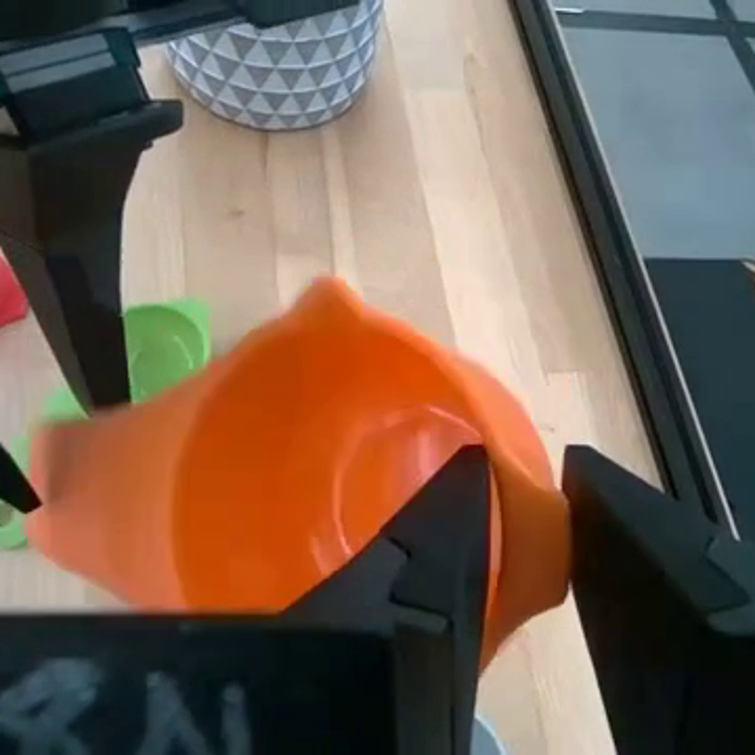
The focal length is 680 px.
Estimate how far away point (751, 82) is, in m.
1.956
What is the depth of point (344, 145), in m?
0.422
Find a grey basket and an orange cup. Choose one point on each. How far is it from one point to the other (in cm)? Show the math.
Grey basket: pixel (275, 76), depth ~ 37.1 cm
Orange cup: pixel (219, 489), depth ~ 12.5 cm
Gap across the image ~ 19.4 cm
Depth gap = 37.1 - 12.5 = 24.6 cm
Total distance = sqrt(gap across the image**2 + depth gap**2) = sqrt(19.4**2 + 24.6**2) = 31.3 cm
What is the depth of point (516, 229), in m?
0.427
